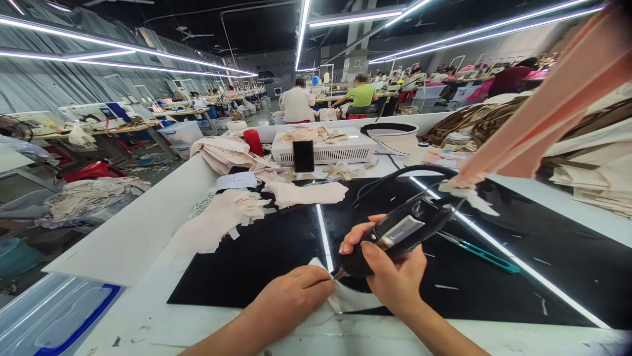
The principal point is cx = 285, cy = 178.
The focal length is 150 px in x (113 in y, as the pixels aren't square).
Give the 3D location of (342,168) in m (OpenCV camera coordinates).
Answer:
(0.210, -0.047, 0.562)

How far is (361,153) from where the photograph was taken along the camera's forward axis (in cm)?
59.7

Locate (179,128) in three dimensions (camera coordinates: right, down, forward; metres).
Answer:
(-1.467, -0.907, 2.115)

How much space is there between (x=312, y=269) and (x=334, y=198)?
0.24m

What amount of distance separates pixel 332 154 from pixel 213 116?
3.56m

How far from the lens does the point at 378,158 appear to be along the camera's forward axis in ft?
2.00

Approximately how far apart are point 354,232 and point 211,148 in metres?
0.53

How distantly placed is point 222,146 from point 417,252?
23.22 inches

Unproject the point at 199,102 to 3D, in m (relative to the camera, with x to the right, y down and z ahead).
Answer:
(-1.636, -1.904, 2.902)

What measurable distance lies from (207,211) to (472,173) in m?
0.47

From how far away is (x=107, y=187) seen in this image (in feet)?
3.92

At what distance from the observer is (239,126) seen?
728 millimetres

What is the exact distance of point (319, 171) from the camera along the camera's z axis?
23.35 inches

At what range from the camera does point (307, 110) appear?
2.51 m

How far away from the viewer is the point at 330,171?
565 mm

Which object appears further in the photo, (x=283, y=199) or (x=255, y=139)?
(x=255, y=139)

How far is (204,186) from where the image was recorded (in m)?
0.54

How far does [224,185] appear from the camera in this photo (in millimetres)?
505

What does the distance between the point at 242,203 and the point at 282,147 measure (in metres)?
0.33
